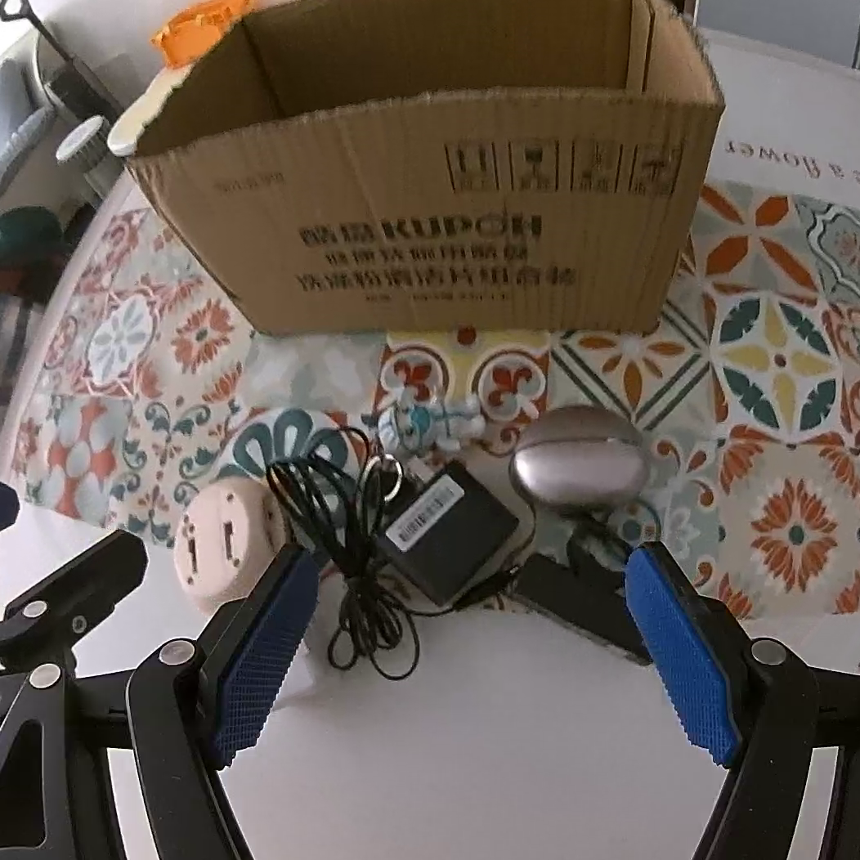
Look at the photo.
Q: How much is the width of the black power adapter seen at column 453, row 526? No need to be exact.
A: 5 centimetres
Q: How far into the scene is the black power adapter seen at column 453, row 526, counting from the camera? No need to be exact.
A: 21 centimetres
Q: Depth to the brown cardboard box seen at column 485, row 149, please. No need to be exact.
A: 15 centimetres
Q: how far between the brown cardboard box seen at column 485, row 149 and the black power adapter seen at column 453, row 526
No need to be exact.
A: 15 centimetres
